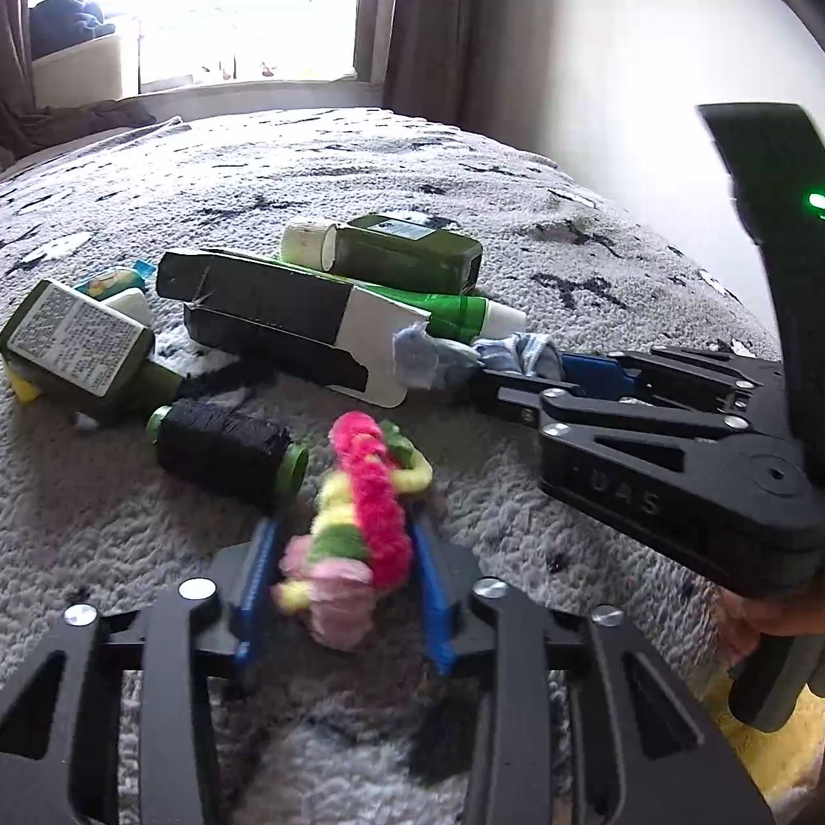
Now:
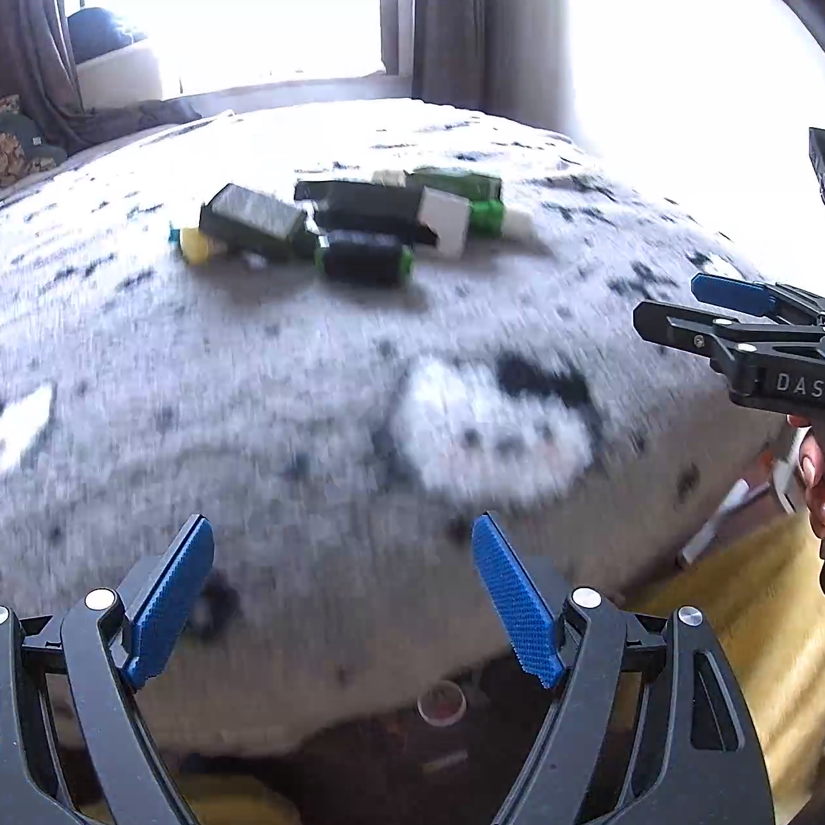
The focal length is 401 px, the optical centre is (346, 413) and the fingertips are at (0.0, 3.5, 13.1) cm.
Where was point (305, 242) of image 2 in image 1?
[153, 387]
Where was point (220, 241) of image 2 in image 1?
[35, 385]
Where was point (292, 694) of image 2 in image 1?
out of view
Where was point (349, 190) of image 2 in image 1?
[234, 277]
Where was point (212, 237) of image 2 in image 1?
[23, 379]
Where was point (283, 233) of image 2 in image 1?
[102, 386]
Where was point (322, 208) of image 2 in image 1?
[195, 307]
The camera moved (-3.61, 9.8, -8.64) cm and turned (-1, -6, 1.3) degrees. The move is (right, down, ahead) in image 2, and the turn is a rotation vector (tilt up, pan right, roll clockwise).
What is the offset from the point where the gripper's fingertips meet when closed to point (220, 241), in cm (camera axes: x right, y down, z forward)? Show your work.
Same point in image 1: (35, 385)
Lens distortion: too large to triangulate
Estimated depth ≈ 22.6 cm
Right of the camera ≈ -7.9 cm
Down from the camera ≈ -10.8 cm
From the fingertips = (right, down, depth) − fingertips = (-7.9, -10.8, 22.6) − (0.0, 3.5, 13.1) = (-7.9, -14.3, 9.5) cm
Would the fingertips close on that exact spot? no
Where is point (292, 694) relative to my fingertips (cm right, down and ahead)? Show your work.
Same point in image 1: out of view, so can't triangulate
Estimated depth ≈ 11.5 cm
Right of the camera ≈ -1.9 cm
Down from the camera ≈ 9.9 cm
From the fingertips = (right, down, depth) − fingertips = (-1.9, 9.9, 11.5) − (0.0, 3.5, 13.1) = (-1.9, 6.4, -1.6) cm
Would the fingertips close on that exact spot? no
